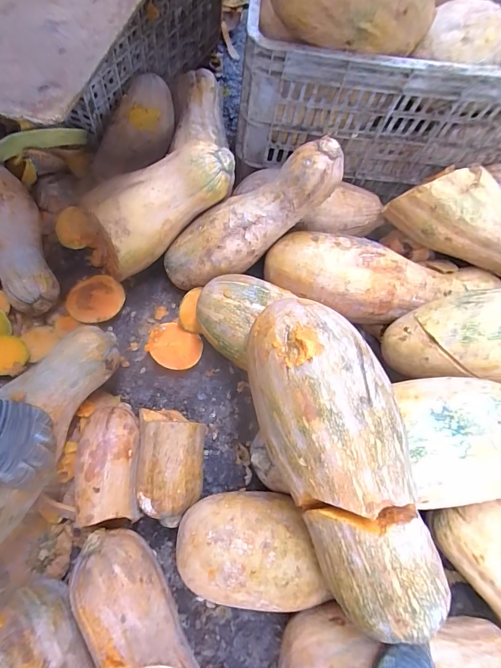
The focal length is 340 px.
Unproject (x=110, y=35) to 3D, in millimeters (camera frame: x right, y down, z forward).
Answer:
(-144, -302, 330)

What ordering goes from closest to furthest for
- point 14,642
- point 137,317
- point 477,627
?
point 14,642 < point 477,627 < point 137,317

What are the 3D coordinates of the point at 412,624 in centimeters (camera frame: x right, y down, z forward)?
(12.9, 24.1, 30.6)

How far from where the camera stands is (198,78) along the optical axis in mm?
663

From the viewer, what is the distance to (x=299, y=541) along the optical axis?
0.388 meters

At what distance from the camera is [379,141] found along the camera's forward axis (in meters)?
0.583

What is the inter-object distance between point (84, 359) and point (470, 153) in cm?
68.4

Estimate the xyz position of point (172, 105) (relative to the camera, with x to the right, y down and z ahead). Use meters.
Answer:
(-0.155, -0.439, 0.643)

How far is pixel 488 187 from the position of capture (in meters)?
0.529

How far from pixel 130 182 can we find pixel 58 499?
457 millimetres

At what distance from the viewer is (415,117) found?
0.551 metres

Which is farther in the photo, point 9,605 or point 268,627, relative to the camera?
point 268,627

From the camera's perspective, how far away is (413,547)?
323 mm

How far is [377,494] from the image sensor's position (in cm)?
31.7

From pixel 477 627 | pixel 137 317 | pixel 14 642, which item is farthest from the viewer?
pixel 137 317

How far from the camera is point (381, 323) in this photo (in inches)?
22.40

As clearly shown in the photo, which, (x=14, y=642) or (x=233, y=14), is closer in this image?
(x=14, y=642)

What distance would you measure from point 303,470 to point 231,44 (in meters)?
1.019

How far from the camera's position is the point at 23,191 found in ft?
1.758

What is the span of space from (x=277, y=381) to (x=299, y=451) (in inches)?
2.62

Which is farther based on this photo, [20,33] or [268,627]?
[268,627]

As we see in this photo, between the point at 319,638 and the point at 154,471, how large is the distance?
0.794ft

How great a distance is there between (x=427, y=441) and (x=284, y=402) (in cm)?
18.2
